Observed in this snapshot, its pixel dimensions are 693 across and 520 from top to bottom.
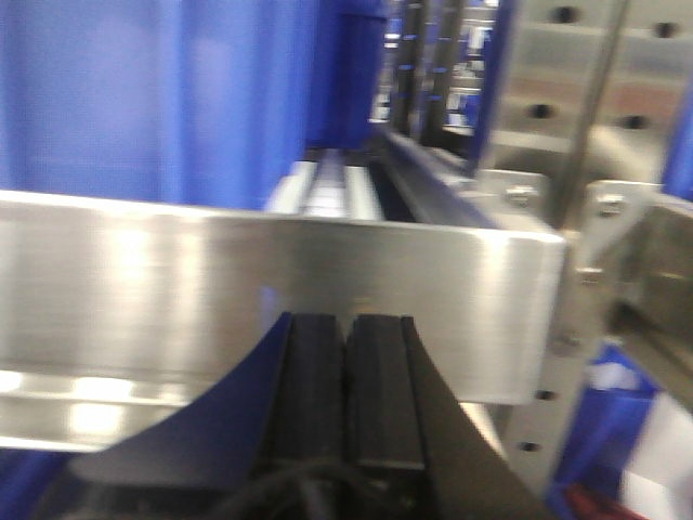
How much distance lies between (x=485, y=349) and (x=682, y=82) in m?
0.20

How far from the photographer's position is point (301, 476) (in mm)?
64

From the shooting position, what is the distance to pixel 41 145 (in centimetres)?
20.9

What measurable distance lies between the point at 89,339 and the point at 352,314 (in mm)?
97

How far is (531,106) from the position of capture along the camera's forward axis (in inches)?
11.70

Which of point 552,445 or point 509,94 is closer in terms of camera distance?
point 509,94

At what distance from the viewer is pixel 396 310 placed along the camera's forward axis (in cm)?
19.6

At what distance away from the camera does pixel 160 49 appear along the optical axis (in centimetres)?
19.3

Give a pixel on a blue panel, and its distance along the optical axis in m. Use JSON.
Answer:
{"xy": [152, 98], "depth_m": 0.197}

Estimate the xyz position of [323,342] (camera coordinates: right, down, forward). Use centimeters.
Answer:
(-0.2, 2.1, 10.4)

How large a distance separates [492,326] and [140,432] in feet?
0.51

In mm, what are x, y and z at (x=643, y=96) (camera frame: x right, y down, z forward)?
(172, -77, 300)

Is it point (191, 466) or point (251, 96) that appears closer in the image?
point (191, 466)

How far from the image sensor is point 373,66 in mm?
680

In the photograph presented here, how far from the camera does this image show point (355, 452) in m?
0.07

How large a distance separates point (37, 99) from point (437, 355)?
176mm

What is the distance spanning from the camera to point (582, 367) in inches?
15.00

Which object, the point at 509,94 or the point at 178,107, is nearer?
the point at 178,107
